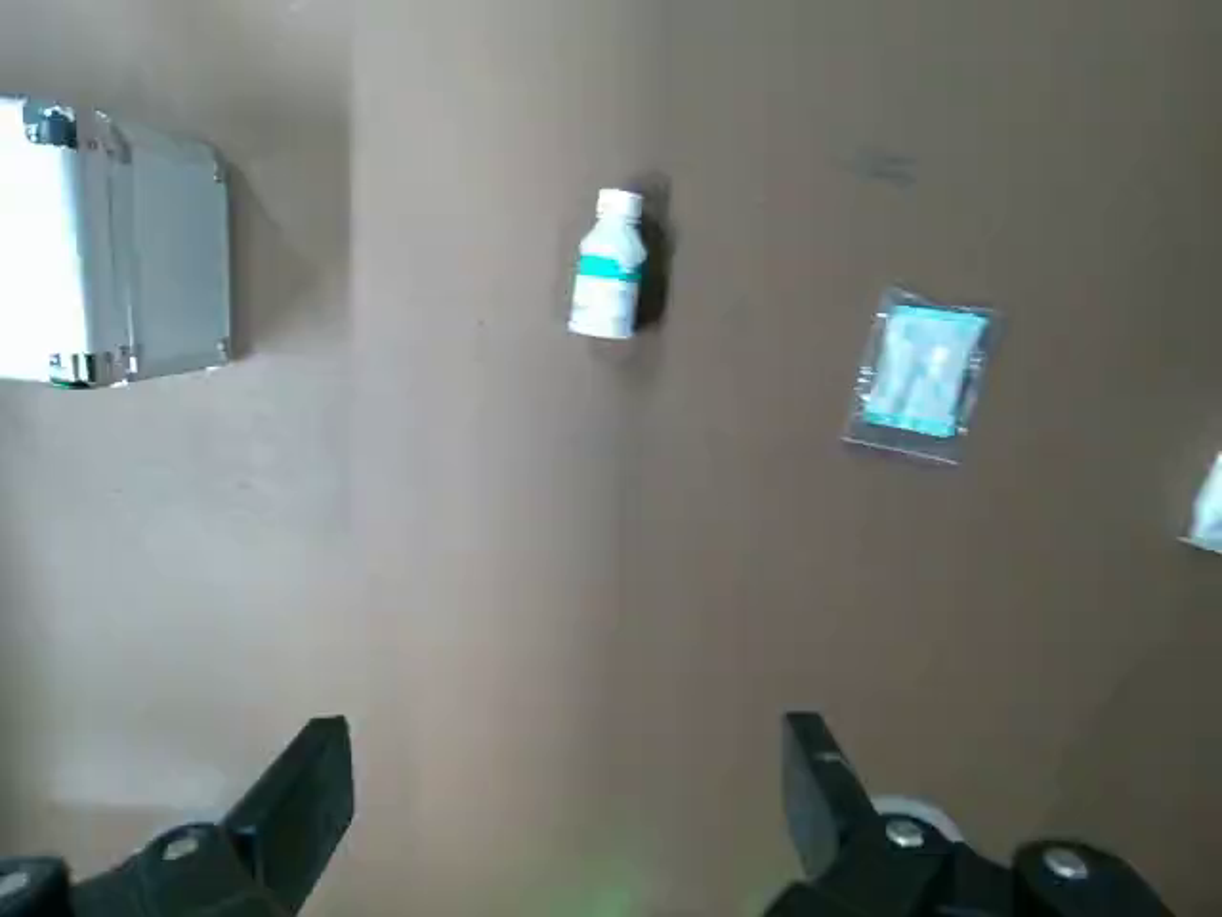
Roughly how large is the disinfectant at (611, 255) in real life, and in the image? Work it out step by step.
Physical span ≈ 9.9 cm
Edge pixels: (598, 337), (622, 192)
Apparent span = sqrt((622 - 598)^2 + (337 - 192)^2) = 147 px
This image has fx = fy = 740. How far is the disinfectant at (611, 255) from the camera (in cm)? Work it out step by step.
Distance = focal length * physical span / apparent span = 740 * 9.9 / 147 = 49.8 cm
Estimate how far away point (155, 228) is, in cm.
47.0
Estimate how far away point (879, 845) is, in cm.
9.4
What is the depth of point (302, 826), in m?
0.117
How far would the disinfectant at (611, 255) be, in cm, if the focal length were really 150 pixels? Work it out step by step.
Distance = focal length * physical span / apparent span = 150 * 9.9 / 147 = 10.1 cm
